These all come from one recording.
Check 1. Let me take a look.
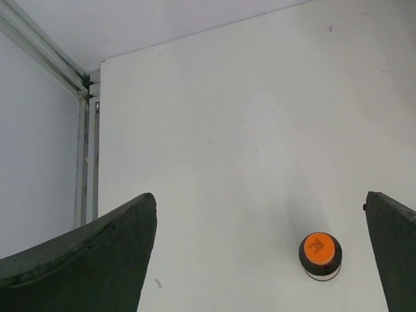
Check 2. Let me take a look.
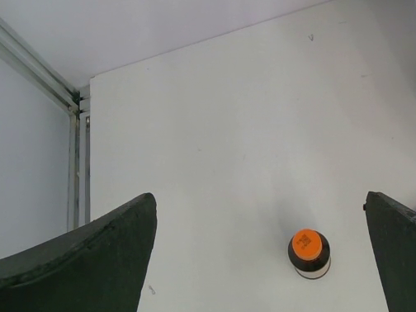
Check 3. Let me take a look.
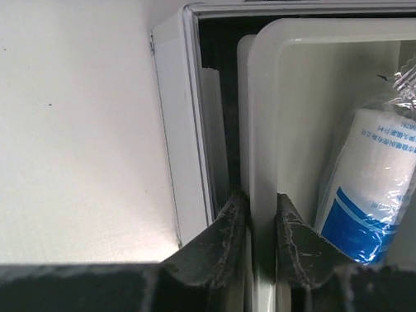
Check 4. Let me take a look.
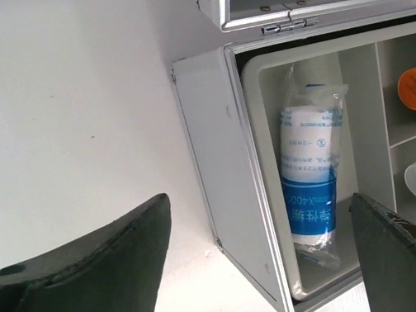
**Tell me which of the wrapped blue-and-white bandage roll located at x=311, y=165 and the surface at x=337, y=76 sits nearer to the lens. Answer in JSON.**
{"value": "wrapped blue-and-white bandage roll located at x=311, y=165"}

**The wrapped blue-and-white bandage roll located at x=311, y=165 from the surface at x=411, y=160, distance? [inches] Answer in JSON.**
{"value_in": 4.5}

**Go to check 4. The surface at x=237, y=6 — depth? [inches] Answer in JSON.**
{"value_in": 6.9}

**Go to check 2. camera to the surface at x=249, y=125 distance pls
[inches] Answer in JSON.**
{"value_in": 21.0}

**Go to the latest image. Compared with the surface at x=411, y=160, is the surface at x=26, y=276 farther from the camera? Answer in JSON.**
{"value": false}

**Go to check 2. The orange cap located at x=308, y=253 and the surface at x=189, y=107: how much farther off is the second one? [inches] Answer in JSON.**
{"value_in": 10.0}

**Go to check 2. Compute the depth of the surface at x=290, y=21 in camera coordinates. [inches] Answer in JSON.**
{"value_in": 23.8}

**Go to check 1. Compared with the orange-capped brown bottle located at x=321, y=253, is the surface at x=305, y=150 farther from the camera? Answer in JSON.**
{"value": true}

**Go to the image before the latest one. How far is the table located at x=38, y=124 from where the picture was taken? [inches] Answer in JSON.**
{"value_in": 8.9}

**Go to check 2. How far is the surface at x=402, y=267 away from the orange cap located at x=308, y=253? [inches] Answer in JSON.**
{"value_in": 9.4}

